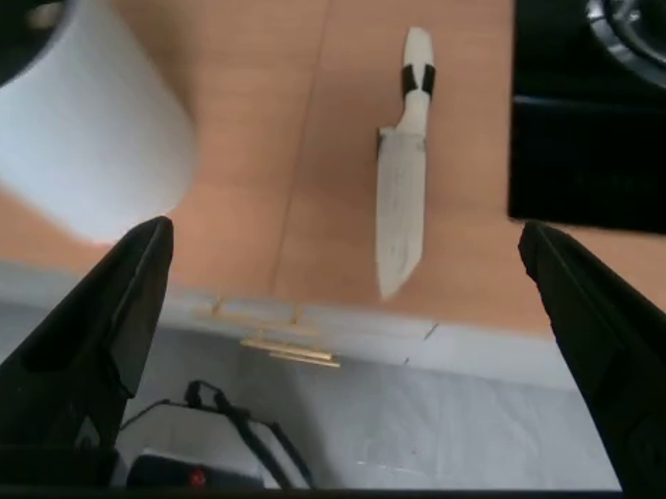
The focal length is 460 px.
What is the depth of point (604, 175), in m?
0.418
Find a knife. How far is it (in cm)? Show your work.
Position in the image: (404, 175)
Edge pixels: (378, 161), (426, 165)
Size in the image = sqrt((426 - 378)^2 + (165 - 161)^2) = 48 px
Actual size ≈ 4.4 cm
Distance from the camera = focal length * actual size / size in the image = 460 * 4.4 / 48 = 42.2 cm
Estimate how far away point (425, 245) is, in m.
0.413
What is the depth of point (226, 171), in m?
0.466
